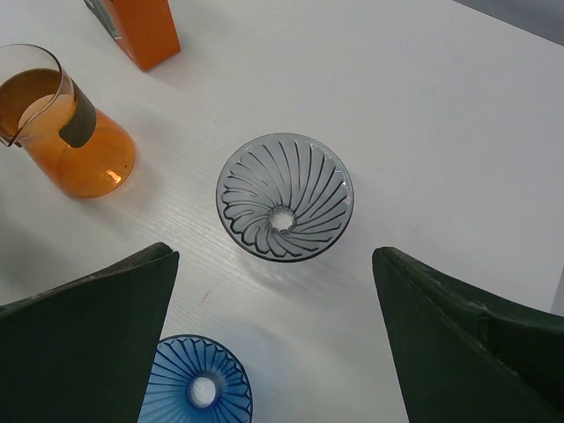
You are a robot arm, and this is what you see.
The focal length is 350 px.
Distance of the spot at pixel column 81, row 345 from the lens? Roughly 7.9 centimeters
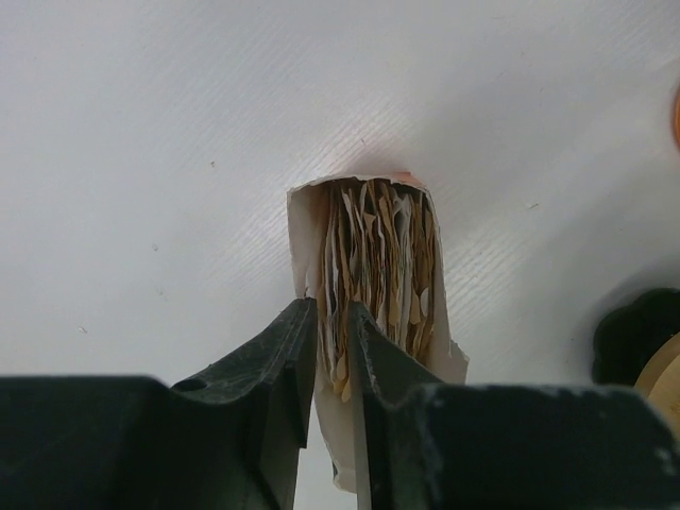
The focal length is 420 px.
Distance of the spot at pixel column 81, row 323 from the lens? Roughly 31.6 centimeters
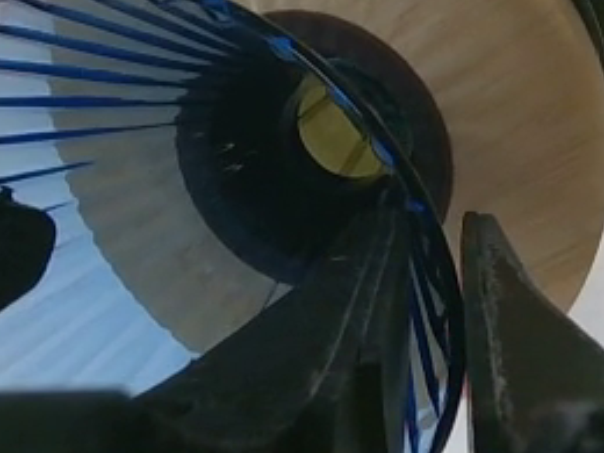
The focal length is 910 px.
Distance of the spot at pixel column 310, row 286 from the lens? Roughly 10.9 centimeters
